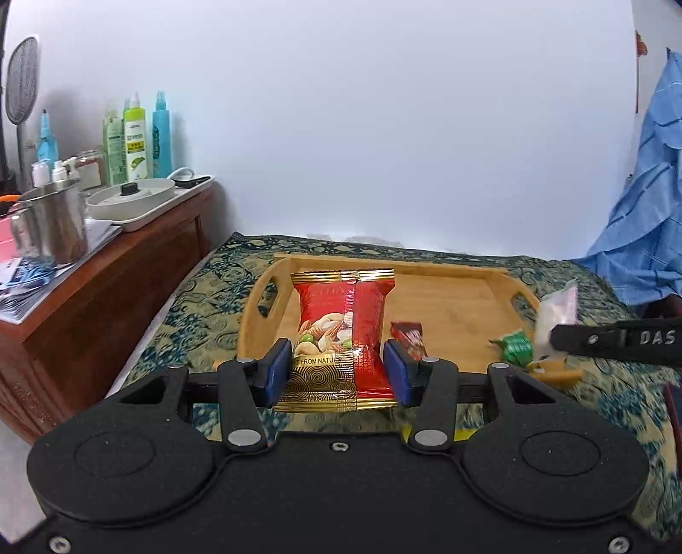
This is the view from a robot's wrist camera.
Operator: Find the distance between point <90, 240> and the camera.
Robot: I'd estimate 31.8cm.
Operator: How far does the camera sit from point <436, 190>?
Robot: Roughly 62.8cm from the viewpoint.
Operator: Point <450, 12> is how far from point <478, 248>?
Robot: It's about 52.4cm.
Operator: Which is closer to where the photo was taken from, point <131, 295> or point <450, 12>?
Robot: Looks like point <131, 295>.
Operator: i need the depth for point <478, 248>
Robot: Around 67.8cm.
